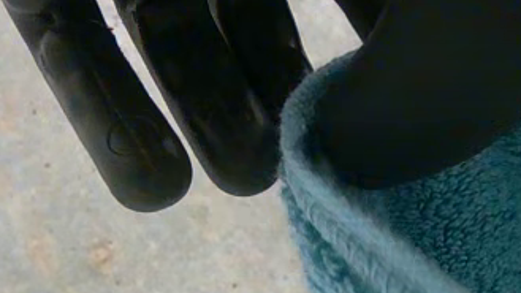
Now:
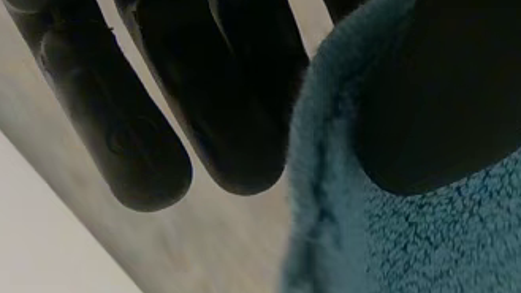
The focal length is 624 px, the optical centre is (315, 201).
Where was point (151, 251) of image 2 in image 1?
out of view
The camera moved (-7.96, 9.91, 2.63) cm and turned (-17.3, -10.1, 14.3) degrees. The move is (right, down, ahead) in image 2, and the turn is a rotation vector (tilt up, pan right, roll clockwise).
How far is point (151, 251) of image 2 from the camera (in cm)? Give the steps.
In image 1: out of view, so can't triangulate
Depth ≈ 68.8 cm
